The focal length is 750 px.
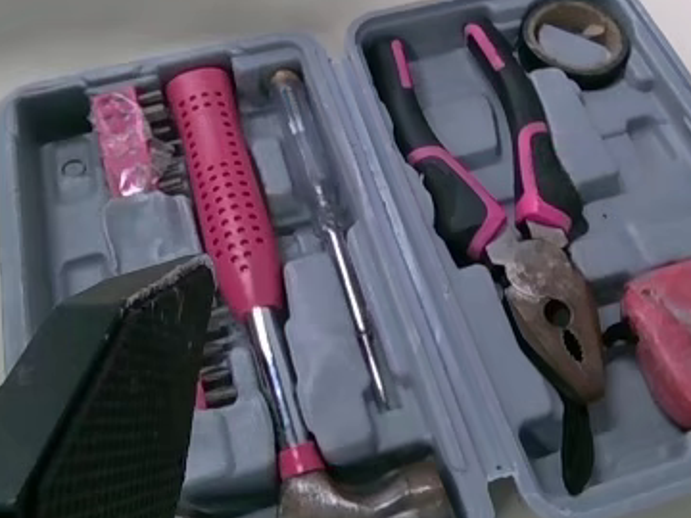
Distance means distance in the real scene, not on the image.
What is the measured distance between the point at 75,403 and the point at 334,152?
209mm

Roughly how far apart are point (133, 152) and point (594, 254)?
0.162 m

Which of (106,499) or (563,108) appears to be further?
(563,108)

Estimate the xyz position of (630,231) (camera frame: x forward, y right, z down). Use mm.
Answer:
(249, 96, -9)

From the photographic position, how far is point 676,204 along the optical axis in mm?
255

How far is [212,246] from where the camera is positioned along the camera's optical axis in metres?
0.250

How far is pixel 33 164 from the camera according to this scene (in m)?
0.277

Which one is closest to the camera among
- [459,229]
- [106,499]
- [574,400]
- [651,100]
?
[106,499]

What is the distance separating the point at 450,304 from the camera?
0.235 m

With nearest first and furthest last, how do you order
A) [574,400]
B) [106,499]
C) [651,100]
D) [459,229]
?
[106,499], [574,400], [459,229], [651,100]

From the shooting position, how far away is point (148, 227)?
0.255 metres

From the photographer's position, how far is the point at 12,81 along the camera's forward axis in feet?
1.013

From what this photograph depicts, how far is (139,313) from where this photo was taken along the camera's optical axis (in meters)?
0.079

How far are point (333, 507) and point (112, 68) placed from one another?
17.8 centimetres

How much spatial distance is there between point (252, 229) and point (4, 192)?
0.284 ft

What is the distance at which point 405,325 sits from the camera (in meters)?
0.232

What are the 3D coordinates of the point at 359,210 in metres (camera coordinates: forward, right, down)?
(0.255, 0.005, -0.016)

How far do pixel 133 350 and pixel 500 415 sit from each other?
0.158m

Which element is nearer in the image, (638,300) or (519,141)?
(638,300)

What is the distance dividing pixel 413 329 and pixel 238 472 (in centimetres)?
6.5

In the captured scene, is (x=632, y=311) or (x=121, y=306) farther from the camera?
(x=632, y=311)

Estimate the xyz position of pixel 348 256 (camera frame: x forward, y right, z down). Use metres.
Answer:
(0.249, 0.001, 0.000)

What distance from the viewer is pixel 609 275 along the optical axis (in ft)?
0.788
